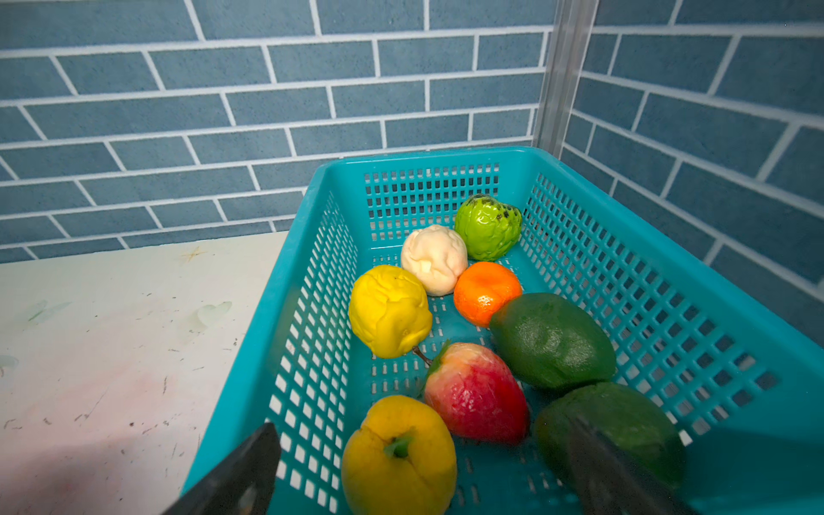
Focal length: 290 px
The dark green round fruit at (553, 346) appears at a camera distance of 20 cm.
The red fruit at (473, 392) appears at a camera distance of 18 cm.
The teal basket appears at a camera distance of 15 cm.
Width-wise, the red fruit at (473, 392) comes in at 7 cm.
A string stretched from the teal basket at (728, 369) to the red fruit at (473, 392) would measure 14 cm.
